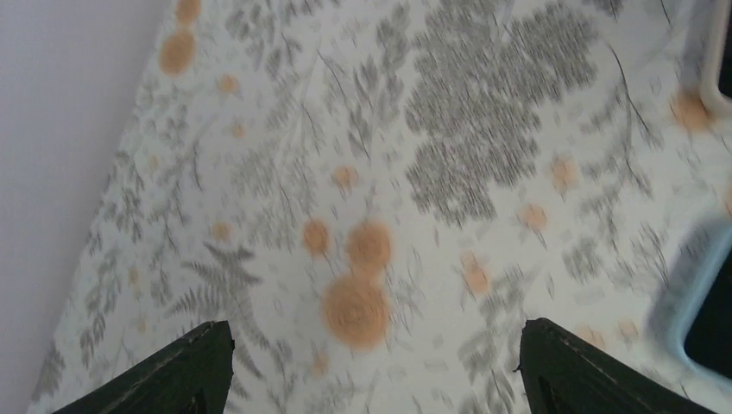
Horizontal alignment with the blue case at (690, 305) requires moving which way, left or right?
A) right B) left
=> A
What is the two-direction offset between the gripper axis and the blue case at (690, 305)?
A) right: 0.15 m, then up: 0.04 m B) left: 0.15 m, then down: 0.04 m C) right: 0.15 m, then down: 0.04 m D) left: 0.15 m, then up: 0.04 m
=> C
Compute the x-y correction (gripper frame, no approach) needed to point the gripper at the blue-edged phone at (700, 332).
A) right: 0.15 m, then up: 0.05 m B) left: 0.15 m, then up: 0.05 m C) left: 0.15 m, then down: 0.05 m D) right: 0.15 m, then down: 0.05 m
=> D
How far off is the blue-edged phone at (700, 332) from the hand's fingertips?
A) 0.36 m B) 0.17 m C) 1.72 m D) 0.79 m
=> B
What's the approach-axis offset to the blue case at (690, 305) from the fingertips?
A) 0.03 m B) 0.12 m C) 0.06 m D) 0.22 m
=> C
